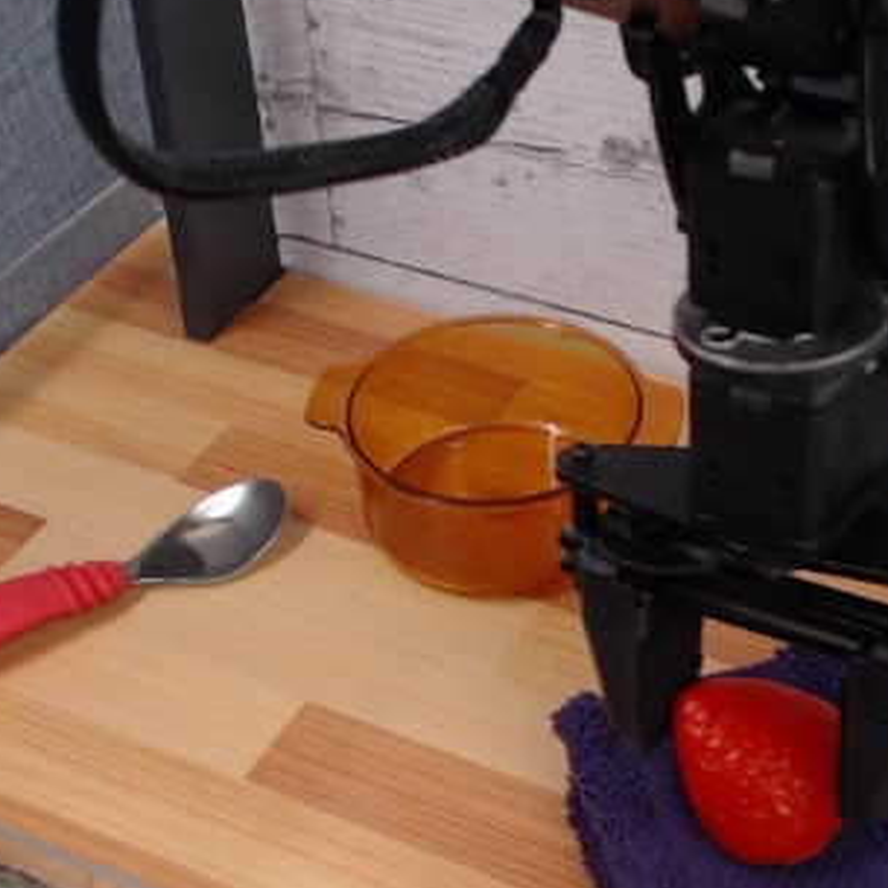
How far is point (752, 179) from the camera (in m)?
0.307
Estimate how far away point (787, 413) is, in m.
0.330
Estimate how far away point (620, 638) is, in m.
0.384
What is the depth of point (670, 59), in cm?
31.0
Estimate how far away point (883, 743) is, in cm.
35.9
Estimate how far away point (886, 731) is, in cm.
35.6
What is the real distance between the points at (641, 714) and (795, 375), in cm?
10.3
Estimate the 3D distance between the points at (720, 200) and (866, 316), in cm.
3.7
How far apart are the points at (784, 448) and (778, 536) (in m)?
0.020
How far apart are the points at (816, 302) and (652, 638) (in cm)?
9.8
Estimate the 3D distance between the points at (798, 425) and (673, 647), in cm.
8.2
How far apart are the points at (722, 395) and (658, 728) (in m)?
0.096
